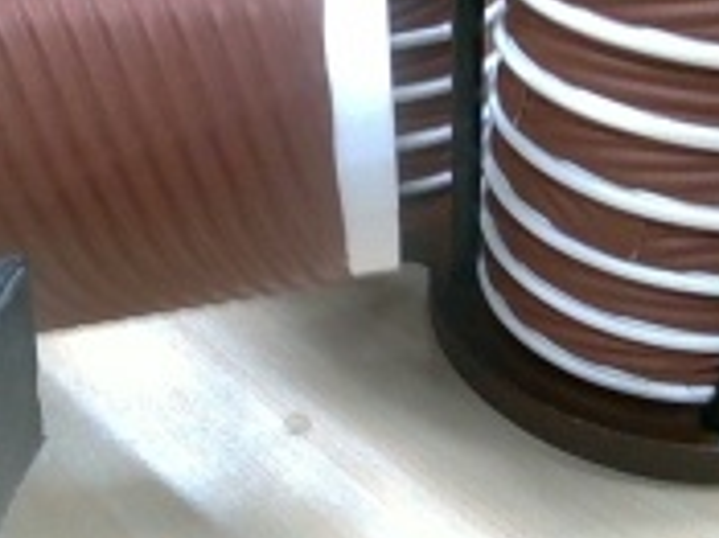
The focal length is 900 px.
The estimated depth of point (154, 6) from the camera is 4 in.
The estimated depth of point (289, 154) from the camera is 4 in.
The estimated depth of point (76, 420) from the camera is 8 in.
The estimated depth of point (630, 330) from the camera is 7 in.
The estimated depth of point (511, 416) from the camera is 8 in.
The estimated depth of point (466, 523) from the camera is 7 in.
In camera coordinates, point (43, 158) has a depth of 4 in.
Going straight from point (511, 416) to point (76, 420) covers 4 in.
